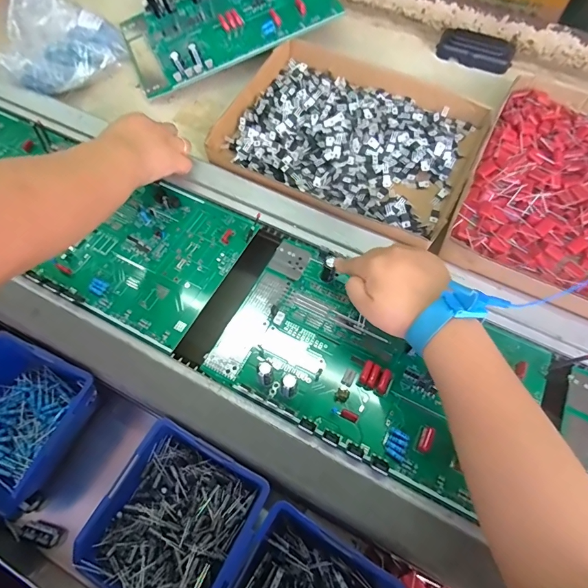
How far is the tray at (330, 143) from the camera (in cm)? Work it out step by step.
Endpoints: (239, 93), (463, 188)
True span: about 31.9 cm
Apparent span = sqrt((463 - 239)^2 + (188 - 93)^2) = 243 px
Focal length: about 380 px
Distance = focal length * true span / apparent span = 380 * 31.9 / 243 = 49.9 cm
